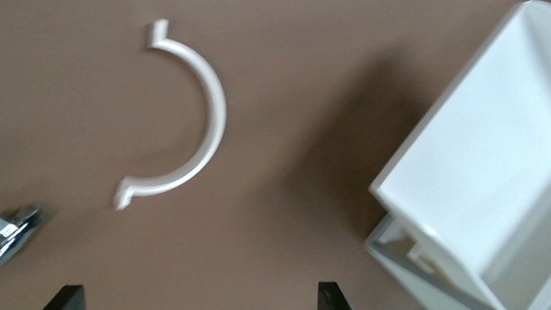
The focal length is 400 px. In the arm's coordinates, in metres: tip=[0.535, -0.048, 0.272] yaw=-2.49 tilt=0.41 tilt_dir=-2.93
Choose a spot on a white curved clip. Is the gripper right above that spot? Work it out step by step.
White curved clip: at (131, 187)
Spot straight below the gripper: (123, 142)
Offset right in the picture ≈ 0.002 m
Offset up in the picture ≈ -0.045 m
Picture right, in the arm's axes = (cos(yaw), sin(yaw)) = (cos(-2.49), sin(-2.49)) = (-0.795, -0.606)
Picture up, in the arm's axes = (-sin(yaw), cos(yaw)) = (0.606, -0.795)
Move = offset right · picture right + offset up · picture up = 0.002 · (-0.795, -0.606) + (-0.045) · (0.606, -0.795) = (-0.029, 0.035) m
Target = tip + move = (0.535, -0.048) + (-0.029, 0.035) = (0.506, -0.013) m
Distance to move = √((-0.029)² + 0.035²) = 0.045 m
Lined up (within 0.02 m)? 0.045 ≥ 0.02, so no
